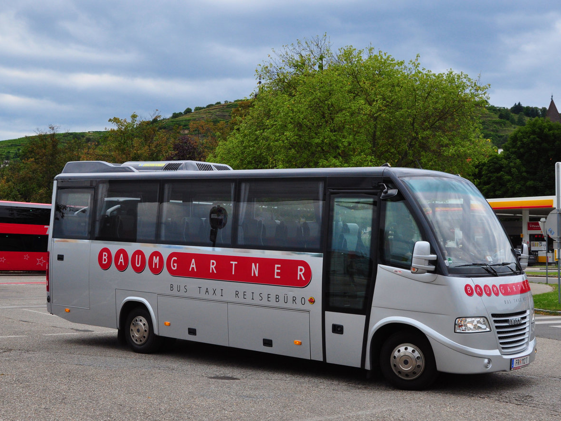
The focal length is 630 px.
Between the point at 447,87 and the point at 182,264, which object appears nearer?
the point at 182,264

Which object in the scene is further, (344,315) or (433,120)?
(433,120)

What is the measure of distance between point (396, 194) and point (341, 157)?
28.1 m

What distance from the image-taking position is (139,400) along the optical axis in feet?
22.4

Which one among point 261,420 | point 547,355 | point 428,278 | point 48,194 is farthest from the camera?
point 48,194

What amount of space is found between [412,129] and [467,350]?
107 ft

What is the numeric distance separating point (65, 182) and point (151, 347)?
369 centimetres

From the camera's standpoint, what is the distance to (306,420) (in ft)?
20.0

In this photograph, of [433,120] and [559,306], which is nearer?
[559,306]

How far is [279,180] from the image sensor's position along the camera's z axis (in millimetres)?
8953

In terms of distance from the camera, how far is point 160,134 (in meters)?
73.5

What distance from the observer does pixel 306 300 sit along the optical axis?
27.4 feet

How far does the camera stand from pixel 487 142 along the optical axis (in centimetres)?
4182

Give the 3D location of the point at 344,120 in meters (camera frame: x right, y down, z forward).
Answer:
(3.68, -5.16, 36.12)

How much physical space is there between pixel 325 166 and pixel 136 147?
3799cm

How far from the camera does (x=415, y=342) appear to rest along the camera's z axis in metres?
7.49

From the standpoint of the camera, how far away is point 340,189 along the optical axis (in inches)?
328

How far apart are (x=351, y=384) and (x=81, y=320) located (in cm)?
553

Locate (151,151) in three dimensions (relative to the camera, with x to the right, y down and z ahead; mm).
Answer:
(-14263, -6499, 69590)

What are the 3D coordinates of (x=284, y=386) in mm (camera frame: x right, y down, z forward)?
(47, 2179, 7777)

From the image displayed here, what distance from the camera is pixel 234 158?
47288 millimetres

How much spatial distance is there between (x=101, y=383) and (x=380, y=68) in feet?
119

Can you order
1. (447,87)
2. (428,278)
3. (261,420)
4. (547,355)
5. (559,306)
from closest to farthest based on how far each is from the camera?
(261,420), (428,278), (547,355), (559,306), (447,87)
